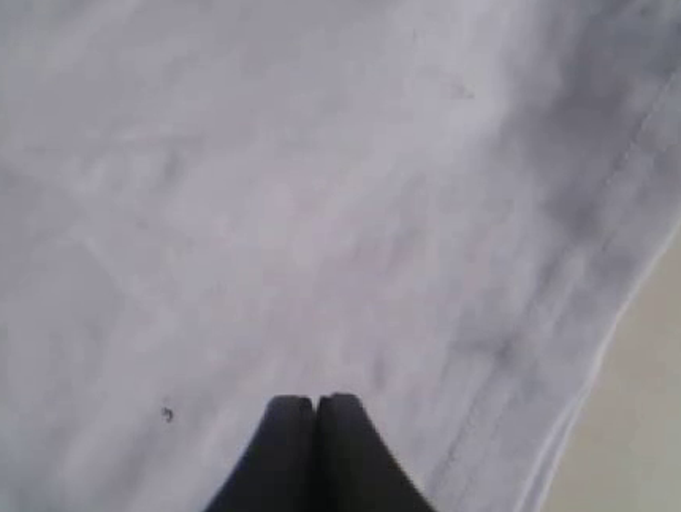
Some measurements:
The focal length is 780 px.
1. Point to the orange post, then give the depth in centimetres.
Orange post not visible
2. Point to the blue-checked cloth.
Can't see any blue-checked cloth
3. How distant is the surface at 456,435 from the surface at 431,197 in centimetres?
About 6.3 centimetres
